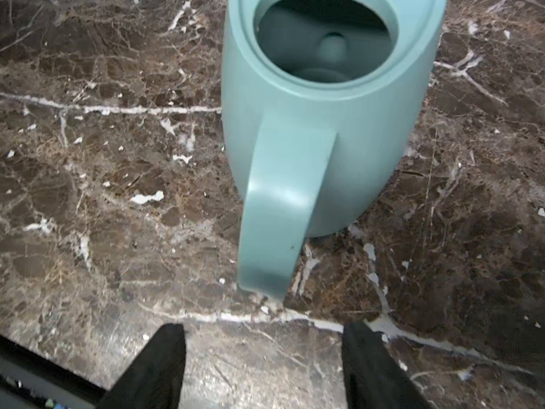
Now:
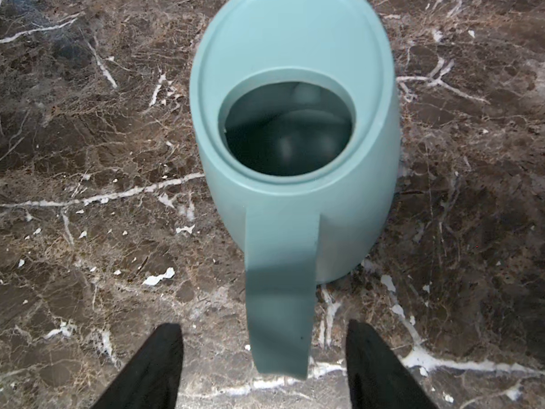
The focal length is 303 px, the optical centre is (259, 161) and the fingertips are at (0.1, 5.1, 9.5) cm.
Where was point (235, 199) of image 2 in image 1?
[252, 100]
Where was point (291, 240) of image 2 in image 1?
[303, 151]
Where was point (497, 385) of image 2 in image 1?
[451, 365]
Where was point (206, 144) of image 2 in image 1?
[239, 34]
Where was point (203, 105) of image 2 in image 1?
out of view
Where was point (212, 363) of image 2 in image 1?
[184, 288]
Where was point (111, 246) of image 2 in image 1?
[104, 157]
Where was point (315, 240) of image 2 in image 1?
[326, 158]
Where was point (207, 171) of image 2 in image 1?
[228, 70]
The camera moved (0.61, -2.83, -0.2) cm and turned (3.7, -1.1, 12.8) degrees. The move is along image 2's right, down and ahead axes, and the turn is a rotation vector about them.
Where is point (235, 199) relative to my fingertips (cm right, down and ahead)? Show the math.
In image 1: (252, 100)
Lens distortion: small, but non-square pixels can throw off triangulation
Estimated depth ≈ 12.0 cm
Right of the camera = (x - centre x) × depth / focal length = (235 - 259) × 12.0 / 303 = -1.0 cm
Down from the camera = (y - centre y) × depth / focal length = (199 - 161) × 12.0 / 303 = 1.5 cm
From the fingertips = (right, down, depth) - fingertips = (-1.0, 1.5, 12.0) - (0.1, 5.1, 9.5) = (-1.1, -3.6, 2.5) cm
Would closing now pinch that exact spot? no
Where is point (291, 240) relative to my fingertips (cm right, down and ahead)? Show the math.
In image 1: (303, 151)
Lens distortion: small
Without the rotation = (303, 151) rotated by (-3.7, 1.1, -12.8) degrees = (308, 160)
Shift in y = 160 - 240 = -80 px
Pixels from centre = 160 - 161 = -1 px
Depth = (focal length × move down - pixels from centre × move ahead) / shift = (303 × (-2.83) - (-1) × (-0.2)) / (-80) = (-857.49 - 0.2) / (-80) = -857.69 / (-80) = 10.7 cm
Right of the camera ≈ 1.1 cm
Down from the camera ≈ 2.6 cm
From the fingertips = (right, down, depth) - fingertips = (1.1, 2.6, 10.7) - (0.1, 5.1, 9.5) = (1.0, -2.5, 1.2) cm
Would closing now pinch that exact spot? no
